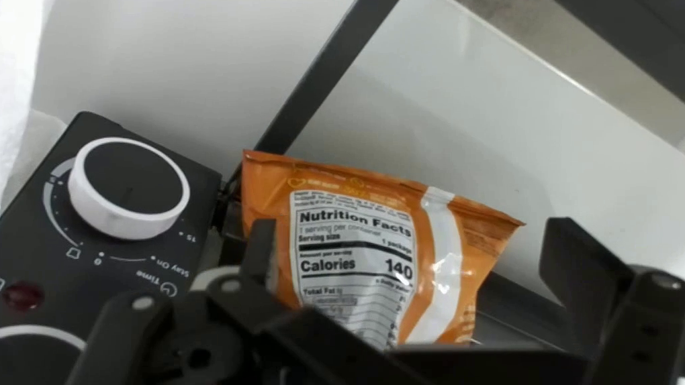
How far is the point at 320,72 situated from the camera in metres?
0.196

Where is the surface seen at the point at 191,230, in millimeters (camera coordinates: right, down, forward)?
(-64, 16, 205)

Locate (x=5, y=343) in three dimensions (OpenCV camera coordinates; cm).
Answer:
(-8.5, 3.8, 12.1)

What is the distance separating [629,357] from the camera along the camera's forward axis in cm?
8.7

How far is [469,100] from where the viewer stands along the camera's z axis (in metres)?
0.208

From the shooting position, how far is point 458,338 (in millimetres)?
200

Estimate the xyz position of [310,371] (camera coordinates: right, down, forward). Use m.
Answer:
(-0.005, 0.030, 0.084)

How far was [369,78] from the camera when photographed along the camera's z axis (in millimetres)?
200

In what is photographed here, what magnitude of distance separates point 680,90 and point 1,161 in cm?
26.1

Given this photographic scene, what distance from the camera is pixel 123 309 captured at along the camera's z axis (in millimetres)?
103

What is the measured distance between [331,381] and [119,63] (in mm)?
203

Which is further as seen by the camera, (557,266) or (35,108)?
(35,108)

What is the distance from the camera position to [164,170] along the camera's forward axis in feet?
0.637

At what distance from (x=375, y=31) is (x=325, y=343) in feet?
0.427

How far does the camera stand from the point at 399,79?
201 mm

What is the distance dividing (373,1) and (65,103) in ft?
0.530

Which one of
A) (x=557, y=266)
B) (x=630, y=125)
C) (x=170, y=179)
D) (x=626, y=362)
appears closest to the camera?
(x=626, y=362)

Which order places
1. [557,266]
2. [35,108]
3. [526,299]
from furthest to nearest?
1. [526,299]
2. [35,108]
3. [557,266]

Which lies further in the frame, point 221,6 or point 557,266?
point 221,6

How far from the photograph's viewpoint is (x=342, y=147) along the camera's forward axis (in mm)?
223

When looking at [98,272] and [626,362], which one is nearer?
[626,362]

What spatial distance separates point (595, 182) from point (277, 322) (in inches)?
7.73

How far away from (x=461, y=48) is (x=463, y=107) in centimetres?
2.8
